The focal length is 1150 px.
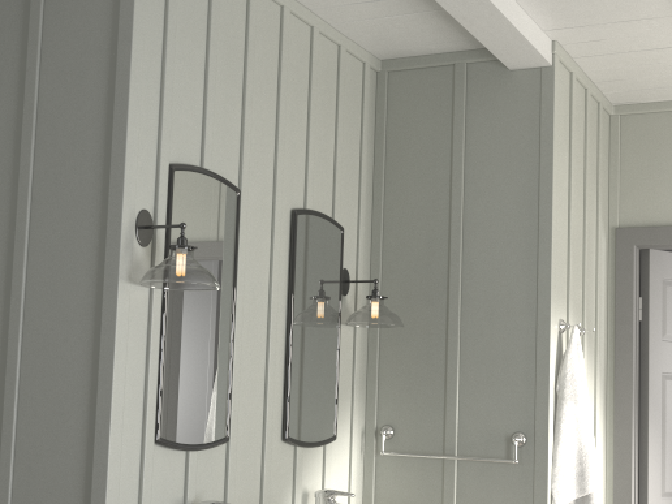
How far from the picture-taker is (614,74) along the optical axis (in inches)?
198

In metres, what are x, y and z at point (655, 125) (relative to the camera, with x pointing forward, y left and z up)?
(5.44, -1.47, 0.58)

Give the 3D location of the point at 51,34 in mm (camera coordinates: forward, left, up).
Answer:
(3440, 857, 655)

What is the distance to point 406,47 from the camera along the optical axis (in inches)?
187

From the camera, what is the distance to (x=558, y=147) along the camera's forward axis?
466 centimetres

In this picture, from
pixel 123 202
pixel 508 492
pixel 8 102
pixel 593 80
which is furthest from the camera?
pixel 593 80

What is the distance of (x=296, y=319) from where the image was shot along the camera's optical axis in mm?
4158

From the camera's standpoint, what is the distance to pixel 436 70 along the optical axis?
4822 millimetres

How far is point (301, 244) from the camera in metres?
4.21

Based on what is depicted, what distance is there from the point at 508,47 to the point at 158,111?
5.15 ft

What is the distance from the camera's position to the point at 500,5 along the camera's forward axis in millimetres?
4011

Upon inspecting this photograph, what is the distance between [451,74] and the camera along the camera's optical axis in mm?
4793

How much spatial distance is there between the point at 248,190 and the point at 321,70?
781 mm

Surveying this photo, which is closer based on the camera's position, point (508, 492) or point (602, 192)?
point (508, 492)

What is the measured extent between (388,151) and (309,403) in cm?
121

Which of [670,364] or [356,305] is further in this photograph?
[670,364]

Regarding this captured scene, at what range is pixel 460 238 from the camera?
4664 mm

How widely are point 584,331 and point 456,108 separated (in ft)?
3.48

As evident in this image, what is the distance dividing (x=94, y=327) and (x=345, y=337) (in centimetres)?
154

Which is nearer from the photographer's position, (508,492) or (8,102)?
(8,102)

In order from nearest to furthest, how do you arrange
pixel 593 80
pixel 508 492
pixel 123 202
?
pixel 123 202 → pixel 508 492 → pixel 593 80

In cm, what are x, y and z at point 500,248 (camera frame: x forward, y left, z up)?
(460, -65, 1)

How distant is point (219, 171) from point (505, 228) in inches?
54.1
